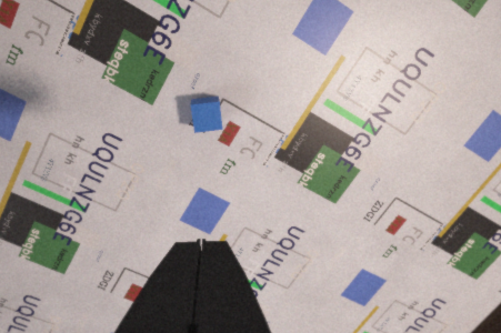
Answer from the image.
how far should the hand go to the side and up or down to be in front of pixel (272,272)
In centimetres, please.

5.3 centimetres right, 15.6 centimetres down

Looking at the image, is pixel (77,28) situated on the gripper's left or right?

Left

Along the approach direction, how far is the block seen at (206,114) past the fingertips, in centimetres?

16.2 centimetres

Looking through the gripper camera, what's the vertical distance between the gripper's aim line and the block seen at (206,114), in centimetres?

0.6 centimetres up

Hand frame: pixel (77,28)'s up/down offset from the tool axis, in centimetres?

6.6 centimetres up

